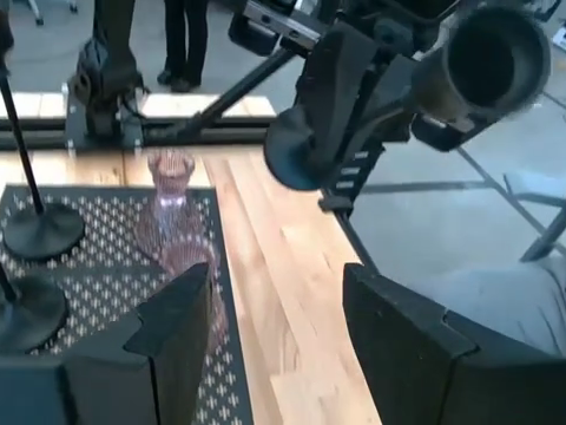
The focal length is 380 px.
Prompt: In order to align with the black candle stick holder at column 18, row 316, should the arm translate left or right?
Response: For the black candle stick holder at column 18, row 316, it's left.

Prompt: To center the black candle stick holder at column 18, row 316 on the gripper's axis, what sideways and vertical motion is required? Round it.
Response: To center the black candle stick holder at column 18, row 316 on the tool axis, the gripper moves 18 centimetres left and 11 centimetres down.

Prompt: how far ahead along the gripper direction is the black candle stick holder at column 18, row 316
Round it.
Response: Roughly 14 centimetres ahead of the tips.

